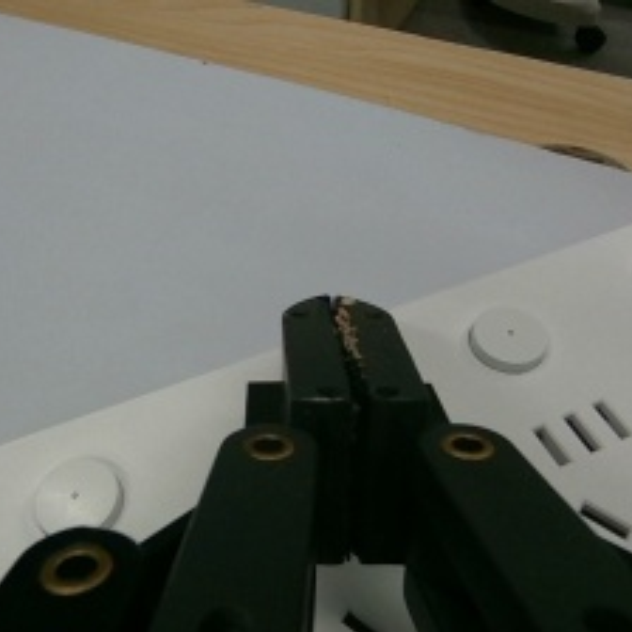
the round white button near (509, 334) - width: 1.5 centimeters.
